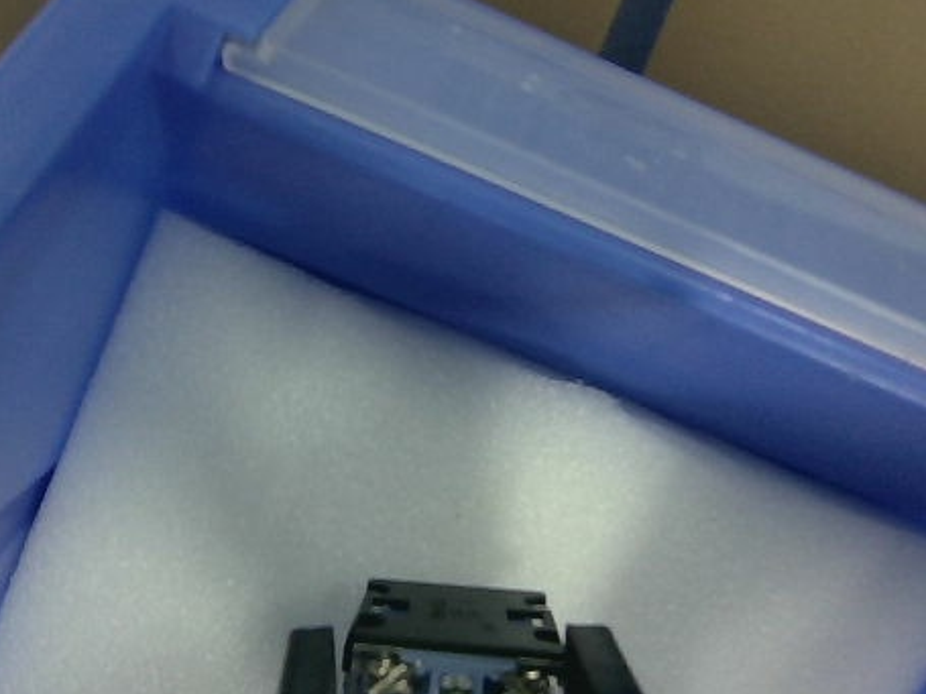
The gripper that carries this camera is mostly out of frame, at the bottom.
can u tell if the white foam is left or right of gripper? Left
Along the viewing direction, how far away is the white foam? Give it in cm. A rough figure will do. 17cm
